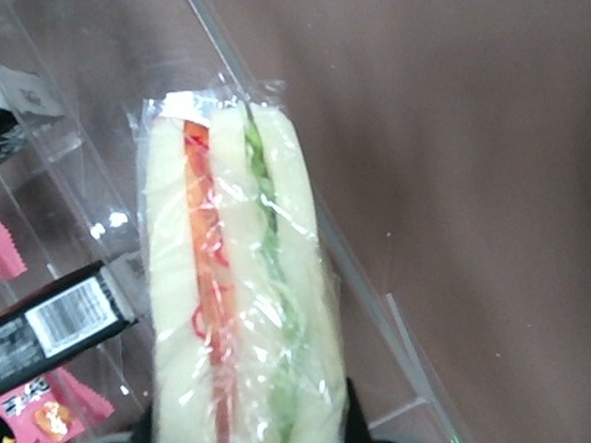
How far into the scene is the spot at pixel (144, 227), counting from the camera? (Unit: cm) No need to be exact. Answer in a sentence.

The camera is separated from the spot at pixel (144, 227) by 17 centimetres.

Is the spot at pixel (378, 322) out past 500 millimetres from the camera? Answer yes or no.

No

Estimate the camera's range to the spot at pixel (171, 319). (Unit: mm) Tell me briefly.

The spot at pixel (171, 319) sits 139 millimetres from the camera.

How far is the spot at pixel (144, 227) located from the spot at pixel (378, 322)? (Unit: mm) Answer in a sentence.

The estimated distance from the spot at pixel (378, 322) to the spot at pixel (144, 227) is 223 millimetres.

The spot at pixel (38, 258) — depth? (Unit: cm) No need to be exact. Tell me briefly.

The spot at pixel (38, 258) sits 36 centimetres from the camera.

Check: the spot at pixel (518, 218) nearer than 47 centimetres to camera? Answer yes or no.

Yes

